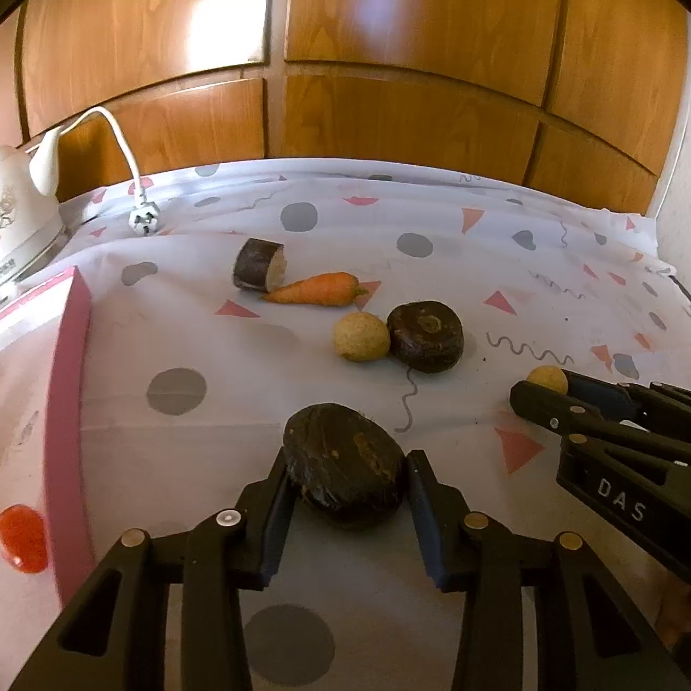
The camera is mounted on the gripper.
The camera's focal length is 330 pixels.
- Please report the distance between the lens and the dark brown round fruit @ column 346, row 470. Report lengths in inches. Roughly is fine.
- About 4 inches.
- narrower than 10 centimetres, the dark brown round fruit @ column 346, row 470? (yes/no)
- Yes
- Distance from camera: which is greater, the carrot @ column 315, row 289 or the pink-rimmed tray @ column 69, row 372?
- The carrot is more distant.
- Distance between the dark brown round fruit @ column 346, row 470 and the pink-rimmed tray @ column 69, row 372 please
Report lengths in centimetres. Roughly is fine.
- Around 14 centimetres, point to point.
